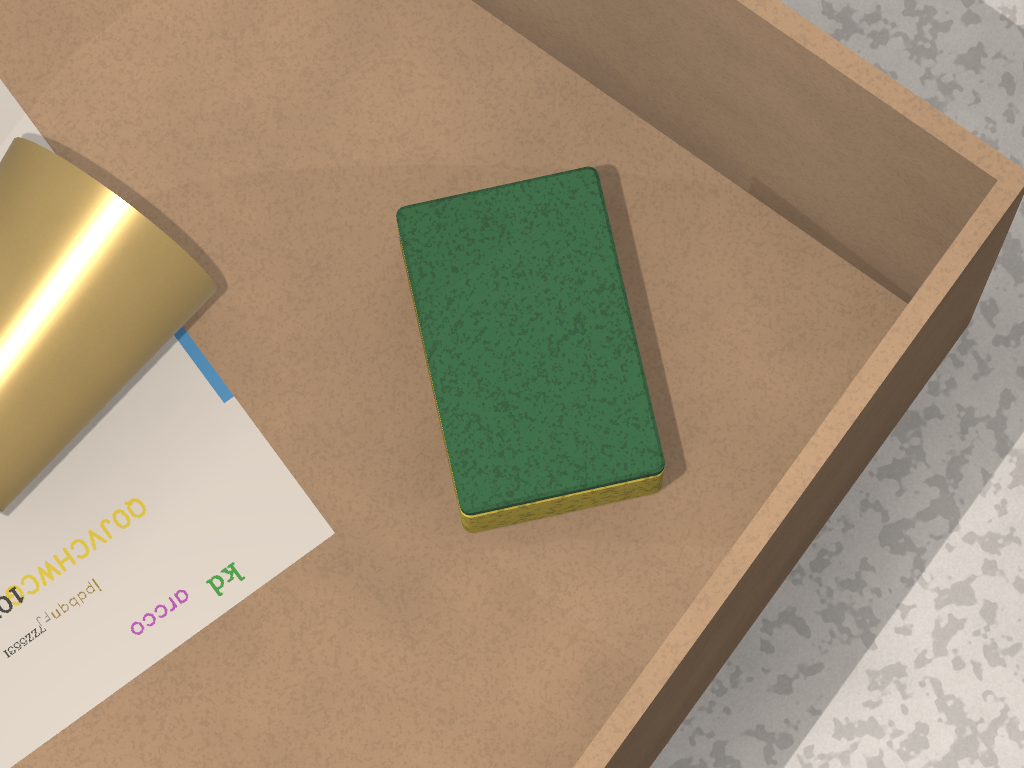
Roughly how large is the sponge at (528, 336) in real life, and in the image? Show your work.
Physical size: about 9.0 cm
Endpoints: (495, 186), (567, 512)
Size in the image = sqrt((567 - 495)^2 + (512 - 186)^2) = 334 px
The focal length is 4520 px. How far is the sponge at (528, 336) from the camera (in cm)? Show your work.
Depth = focal length * physical size / size in the image = 4520 * 9.0 / 334 = 121.8 cm
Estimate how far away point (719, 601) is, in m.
1.07
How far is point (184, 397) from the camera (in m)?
1.25
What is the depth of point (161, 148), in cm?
126.2
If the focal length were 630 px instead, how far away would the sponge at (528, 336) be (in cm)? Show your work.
Depth = focal length * physical size / size in the image = 630 * 9.0 / 334 = 17.0 cm
